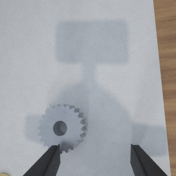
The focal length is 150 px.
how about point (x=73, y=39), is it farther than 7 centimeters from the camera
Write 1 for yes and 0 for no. 1
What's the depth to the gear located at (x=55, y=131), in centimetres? About 14.2 centimeters.
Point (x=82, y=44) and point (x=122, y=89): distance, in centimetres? About 6.3 centimeters.
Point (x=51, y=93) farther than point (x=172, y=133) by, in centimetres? About 3.2 centimeters.
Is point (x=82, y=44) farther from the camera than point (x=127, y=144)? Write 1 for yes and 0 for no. 1
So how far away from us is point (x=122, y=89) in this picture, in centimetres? About 14.5 centimeters.
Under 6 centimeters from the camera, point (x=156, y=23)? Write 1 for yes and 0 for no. 0
